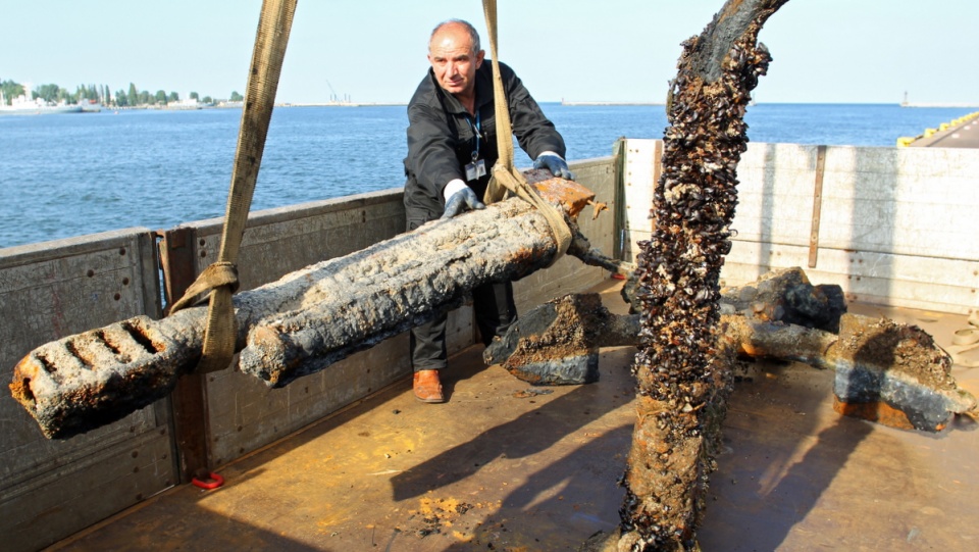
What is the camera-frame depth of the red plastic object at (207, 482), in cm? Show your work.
Opposite edges: (192, 485), (223, 477)
True size parallel to the image plane ≈ 15.1 cm
Size in the image = sqrt((223 - 192)^2 + (485 - 477)^2) = 32 px
Focal length ≈ 780 px
Distance = focal length * true size / size in the image = 780 * 15.1 / 32 = 368.1 cm
